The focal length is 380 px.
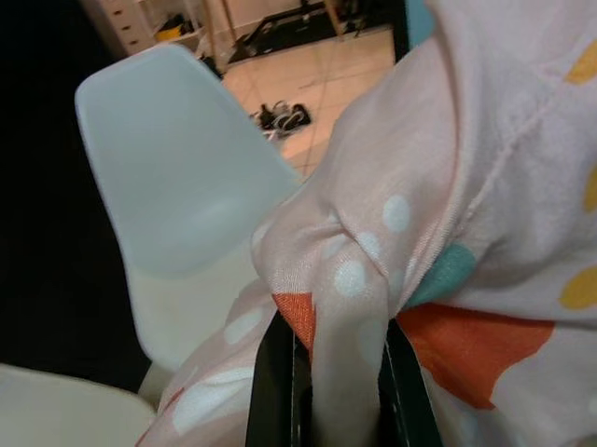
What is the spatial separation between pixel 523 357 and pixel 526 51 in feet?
0.29

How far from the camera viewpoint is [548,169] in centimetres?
9.0

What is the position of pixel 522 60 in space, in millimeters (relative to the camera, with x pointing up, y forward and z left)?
(40, 92, -54)

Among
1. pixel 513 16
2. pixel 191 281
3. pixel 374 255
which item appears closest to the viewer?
pixel 374 255

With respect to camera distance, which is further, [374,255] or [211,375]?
[211,375]

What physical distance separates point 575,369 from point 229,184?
0.80m

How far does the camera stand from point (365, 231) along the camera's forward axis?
0.242ft

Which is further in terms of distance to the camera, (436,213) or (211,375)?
(211,375)

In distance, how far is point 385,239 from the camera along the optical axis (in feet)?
0.24

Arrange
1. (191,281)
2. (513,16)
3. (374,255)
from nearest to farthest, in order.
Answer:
(374,255)
(513,16)
(191,281)

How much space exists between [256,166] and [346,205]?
784mm

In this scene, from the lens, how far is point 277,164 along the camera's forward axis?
0.84 metres

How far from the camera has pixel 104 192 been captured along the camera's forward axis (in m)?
0.81

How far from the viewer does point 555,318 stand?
108mm

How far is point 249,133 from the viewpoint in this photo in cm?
83.7

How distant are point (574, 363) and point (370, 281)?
79mm

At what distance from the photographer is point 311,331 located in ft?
0.25

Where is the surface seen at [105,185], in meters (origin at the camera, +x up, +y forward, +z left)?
(0.081, 0.807, 0.414)

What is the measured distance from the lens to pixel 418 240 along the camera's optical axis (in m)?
0.07

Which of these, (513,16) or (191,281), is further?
(191,281)

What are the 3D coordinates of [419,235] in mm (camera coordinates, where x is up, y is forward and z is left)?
(-2, 75, -23)

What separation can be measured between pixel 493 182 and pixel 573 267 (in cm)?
3.8
